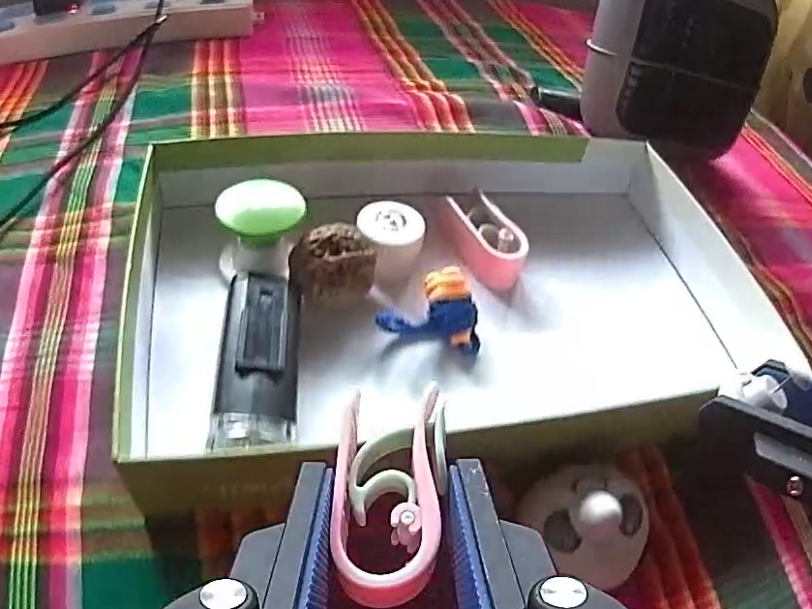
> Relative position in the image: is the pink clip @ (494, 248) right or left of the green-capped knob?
right
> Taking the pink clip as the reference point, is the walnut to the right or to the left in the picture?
left
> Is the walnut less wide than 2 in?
Yes
